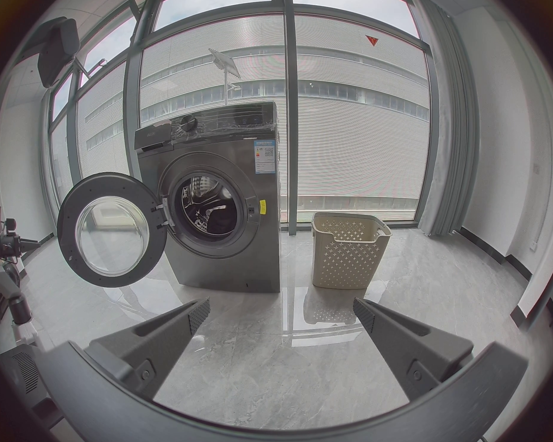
Prompt: From where the camera stands, is pixel <373, 129> or pixel <219, 278> closer? Reply in plain English.
Response: Pixel <219, 278> is closest.

Prompt: Measure how far pixel <373, 129> and pixel <354, 280> are from each other. Reply in plain English.
Response: That's roughly 1189 mm.

Prompt: Pixel <156, 173> and pixel <343, 269>: distance? Reply in plain English.
Response: I'd say 933 mm.

Prompt: How far from pixel <219, 278> is pixel <371, 189>? Reply in plain English.
Response: It's about 1419 mm.

